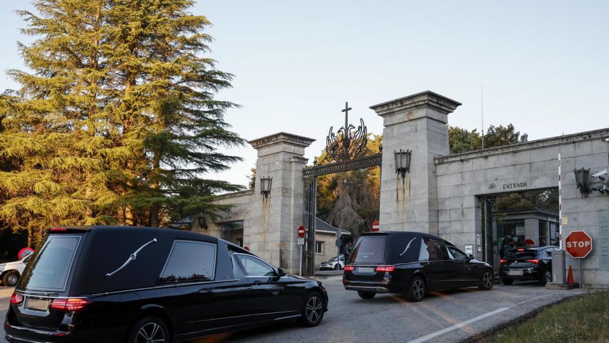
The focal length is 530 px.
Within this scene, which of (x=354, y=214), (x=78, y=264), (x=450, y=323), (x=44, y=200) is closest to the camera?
(x=78, y=264)

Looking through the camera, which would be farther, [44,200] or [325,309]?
[44,200]

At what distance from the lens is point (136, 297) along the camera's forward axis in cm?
632

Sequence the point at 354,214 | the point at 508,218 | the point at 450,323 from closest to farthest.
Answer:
the point at 450,323 → the point at 508,218 → the point at 354,214

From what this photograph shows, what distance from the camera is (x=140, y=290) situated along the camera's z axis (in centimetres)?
643

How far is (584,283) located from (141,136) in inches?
772

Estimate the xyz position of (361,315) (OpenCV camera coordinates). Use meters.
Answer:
(1.08, 2.70, 9.91)

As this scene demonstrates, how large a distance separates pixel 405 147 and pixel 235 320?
11.9 m

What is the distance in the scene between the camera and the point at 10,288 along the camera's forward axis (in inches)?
779

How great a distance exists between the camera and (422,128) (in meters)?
17.6

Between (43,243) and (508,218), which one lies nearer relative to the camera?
(43,243)

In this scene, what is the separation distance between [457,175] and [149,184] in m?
15.4

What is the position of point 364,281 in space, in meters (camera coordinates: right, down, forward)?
(1.34, 2.46, 11.78)

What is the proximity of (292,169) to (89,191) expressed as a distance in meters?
9.82

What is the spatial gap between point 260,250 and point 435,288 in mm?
13329

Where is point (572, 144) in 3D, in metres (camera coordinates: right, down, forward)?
(7.43, -0.75, 14.59)

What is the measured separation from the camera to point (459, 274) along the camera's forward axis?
13055mm

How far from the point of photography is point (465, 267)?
1325 cm

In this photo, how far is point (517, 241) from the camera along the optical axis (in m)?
31.1

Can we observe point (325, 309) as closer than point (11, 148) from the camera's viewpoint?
Yes

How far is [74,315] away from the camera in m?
5.85

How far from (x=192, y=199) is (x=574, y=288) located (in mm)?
16432

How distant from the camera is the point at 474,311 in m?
9.96
